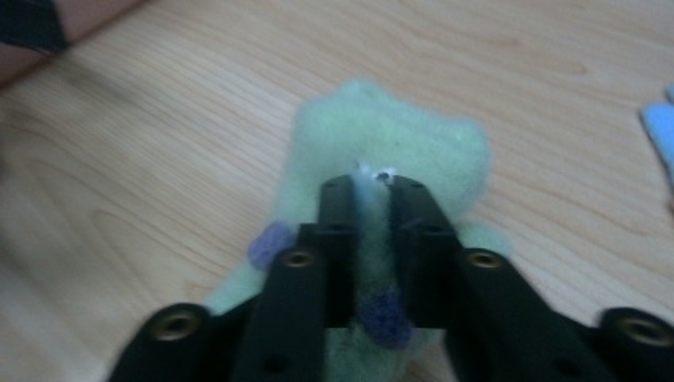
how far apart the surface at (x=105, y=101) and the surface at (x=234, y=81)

It comes to 7.0 centimetres.

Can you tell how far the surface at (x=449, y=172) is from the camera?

Looks like 9.5 centimetres.

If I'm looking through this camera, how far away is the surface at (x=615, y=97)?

Maybe 19.3 centimetres.

